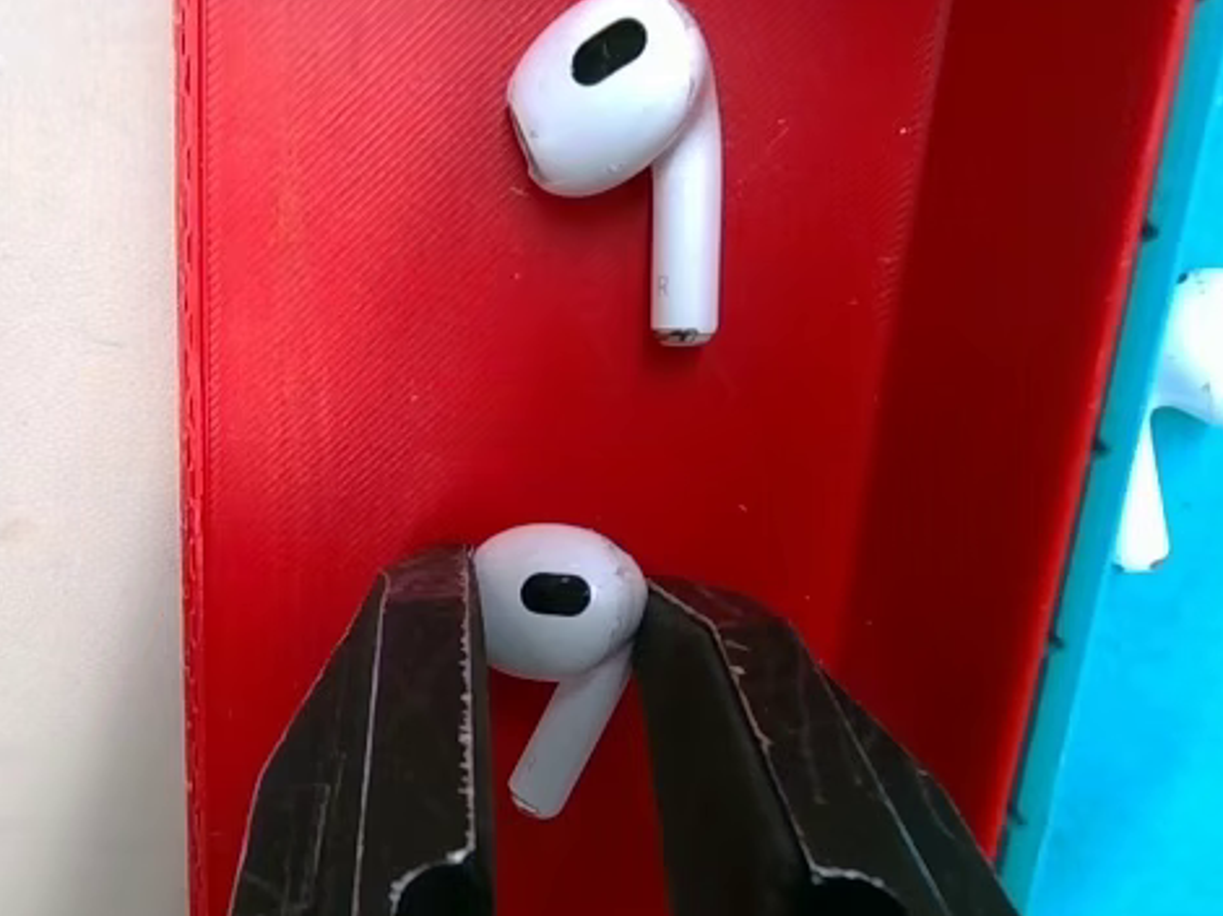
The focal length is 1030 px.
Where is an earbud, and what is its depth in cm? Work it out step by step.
Pixel: (615, 89)
Opposite edges: (582, 1), (696, 344)
Apparent span = √((696 - 582)² + (344 - 1)²) = 361 px
Real span ≈ 3.2 cm
Distance = focal length · real span / apparent span = 1030 · 3.2 / 361 = 9.1 cm
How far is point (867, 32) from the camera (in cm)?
9.6
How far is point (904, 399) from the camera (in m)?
0.10
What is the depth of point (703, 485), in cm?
10.6
